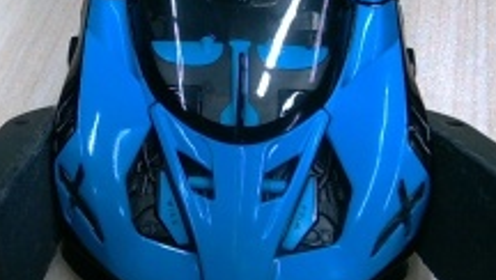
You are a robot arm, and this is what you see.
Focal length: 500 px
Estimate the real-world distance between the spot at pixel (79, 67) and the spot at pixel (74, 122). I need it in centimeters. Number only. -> 1.0
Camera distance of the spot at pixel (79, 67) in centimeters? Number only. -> 8.2
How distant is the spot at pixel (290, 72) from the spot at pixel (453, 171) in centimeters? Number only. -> 2.9
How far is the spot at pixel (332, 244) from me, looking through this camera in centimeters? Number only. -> 8.7
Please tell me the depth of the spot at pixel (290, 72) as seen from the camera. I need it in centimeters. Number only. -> 8.3
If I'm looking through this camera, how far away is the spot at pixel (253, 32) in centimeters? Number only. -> 8.4
